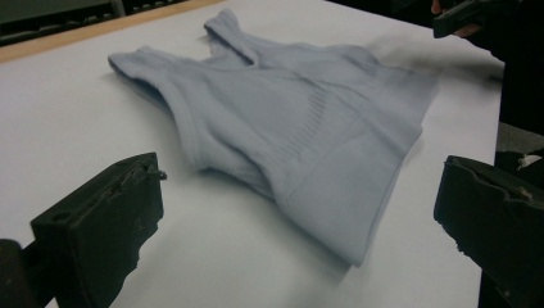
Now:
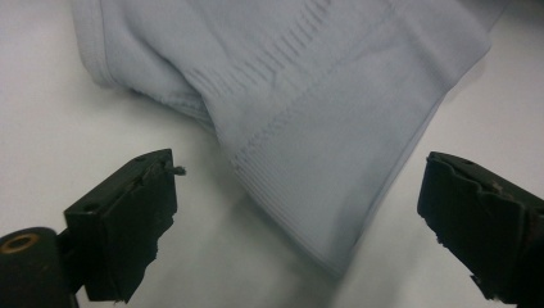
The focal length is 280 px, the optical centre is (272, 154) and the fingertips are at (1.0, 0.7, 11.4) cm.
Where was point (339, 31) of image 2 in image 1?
[331, 127]
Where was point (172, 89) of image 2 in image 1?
[240, 165]
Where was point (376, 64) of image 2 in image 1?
[356, 145]
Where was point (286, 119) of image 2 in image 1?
[311, 178]
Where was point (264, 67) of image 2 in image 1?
[292, 150]
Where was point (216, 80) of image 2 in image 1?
[268, 158]
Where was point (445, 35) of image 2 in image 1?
[393, 125]
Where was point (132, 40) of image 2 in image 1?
[213, 140]
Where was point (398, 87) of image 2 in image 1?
[372, 157]
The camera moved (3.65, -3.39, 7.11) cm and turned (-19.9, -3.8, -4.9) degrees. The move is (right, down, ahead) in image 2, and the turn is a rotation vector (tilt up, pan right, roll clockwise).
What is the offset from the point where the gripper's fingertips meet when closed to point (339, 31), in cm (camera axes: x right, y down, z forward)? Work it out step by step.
In image 1: (331, 127)
Lens distortion: small
With the camera's turn undone = (331, 127) rotated by (19.9, 3.8, 4.9) degrees = (365, 27)
Shift in x = 365 - 339 = 26 px
Pixels from centre = 365 - 272 = 93 px
Depth = (focal length * move right - pixels from centre * move ahead) / shift = (280 * 3.65 - 93 * 7.11) / 26 = (1022 - 661.23) / 26 = 360.77 / 26 = 13.9 cm
Right of the camera = (x - centre x) * depth / focal length = (339 - 272) * 13.9 / 280 = 3.3 cm
Down from the camera = (y - centre y) * depth / focal length = (31 - 154) * 13.9 / 280 = -6.1 cm
Offset = (right, down, depth) - fingertips = (3.3, -6.1, 13.9) - (1.0, 0.7, 11.4) = (2.3, -6.8, 2.5) cm
Between the fingers? no
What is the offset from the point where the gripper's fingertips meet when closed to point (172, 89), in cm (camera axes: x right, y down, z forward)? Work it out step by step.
In image 1: (240, 165)
Lens distortion: small
With the camera's turn undone = (240, 165) rotated by (19.9, 3.8, 4.9) degrees = (261, 63)
Shift in x = 261 - 172 = 89 px
Pixels from centre = 261 - 272 = -11 px
Depth = (focal length * move right - pixels from centre * move ahead) / shift = (280 * 3.65 - (-11) * 7.11) / 89 = (1022 - (-78.21)) / 89 = 1100.21 / 89 = 12.4 cm
Right of the camera = (x - centre x) * depth / focal length = (172 - 272) * 12.4 / 280 = -4.4 cm
Down from the camera = (y - centre y) * depth / focal length = (89 - 154) * 12.4 / 280 = -2.9 cm
Offset = (right, down, depth) - fingertips = (-4.4, -2.9, 12.4) - (1.0, 0.7, 11.4) = (-5.4, -3.6, 1.0) cm
Between the fingers? no
